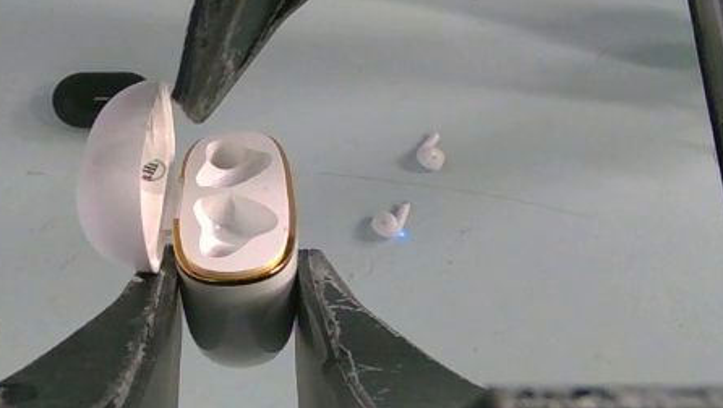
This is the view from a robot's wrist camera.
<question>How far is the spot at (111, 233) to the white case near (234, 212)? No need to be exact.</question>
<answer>Roughly 22 millimeters in a straight line.</answer>
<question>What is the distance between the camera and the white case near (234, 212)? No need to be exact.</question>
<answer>Roughly 125 millimeters.</answer>
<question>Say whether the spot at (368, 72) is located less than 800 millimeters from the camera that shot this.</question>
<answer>yes</answer>
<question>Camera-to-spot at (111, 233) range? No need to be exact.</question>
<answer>Around 117 millimeters.</answer>
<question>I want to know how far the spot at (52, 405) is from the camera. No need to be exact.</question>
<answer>About 69 millimeters from the camera.</answer>
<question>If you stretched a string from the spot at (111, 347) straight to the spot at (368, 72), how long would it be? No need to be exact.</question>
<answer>It's about 445 millimeters.</answer>
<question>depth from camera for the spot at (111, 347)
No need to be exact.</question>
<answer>Maybe 89 millimeters.</answer>
